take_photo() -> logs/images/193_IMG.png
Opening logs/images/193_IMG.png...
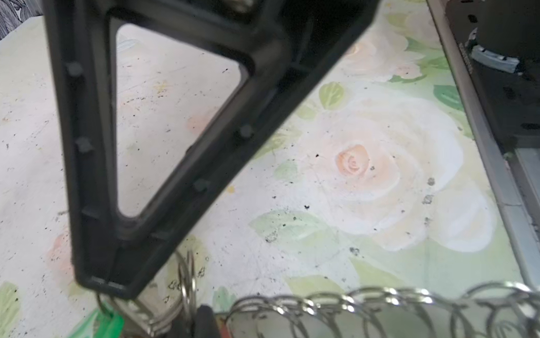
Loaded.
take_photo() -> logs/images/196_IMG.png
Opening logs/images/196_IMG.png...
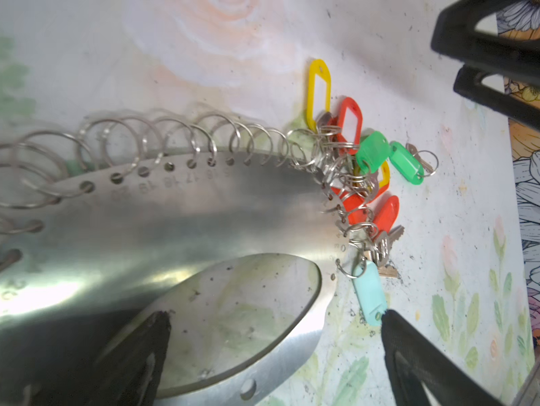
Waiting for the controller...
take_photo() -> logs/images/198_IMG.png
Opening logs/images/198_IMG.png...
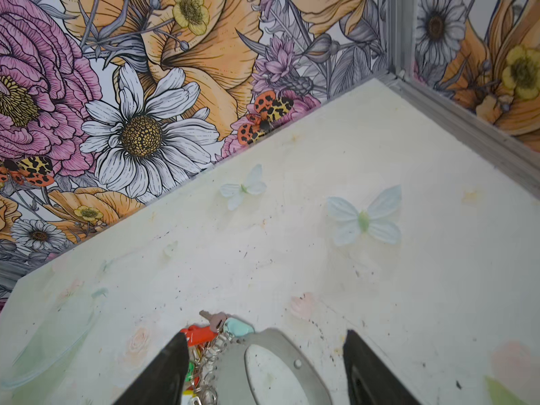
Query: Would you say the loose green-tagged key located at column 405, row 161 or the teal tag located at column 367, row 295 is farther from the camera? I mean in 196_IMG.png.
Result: the loose green-tagged key
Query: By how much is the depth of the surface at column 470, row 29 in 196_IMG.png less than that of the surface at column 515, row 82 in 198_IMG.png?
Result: 9.1 inches
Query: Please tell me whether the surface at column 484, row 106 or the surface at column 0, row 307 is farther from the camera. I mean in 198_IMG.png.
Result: the surface at column 0, row 307
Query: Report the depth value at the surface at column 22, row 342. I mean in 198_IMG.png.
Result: 19.1 inches
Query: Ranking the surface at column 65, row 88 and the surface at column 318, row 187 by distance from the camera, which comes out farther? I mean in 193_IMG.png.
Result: the surface at column 318, row 187
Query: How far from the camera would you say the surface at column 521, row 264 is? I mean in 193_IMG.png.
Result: 9.1 inches
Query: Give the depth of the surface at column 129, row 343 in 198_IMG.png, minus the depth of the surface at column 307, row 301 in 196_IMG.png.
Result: 8.7 inches
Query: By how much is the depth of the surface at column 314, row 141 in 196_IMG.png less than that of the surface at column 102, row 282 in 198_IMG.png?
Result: 13.0 inches
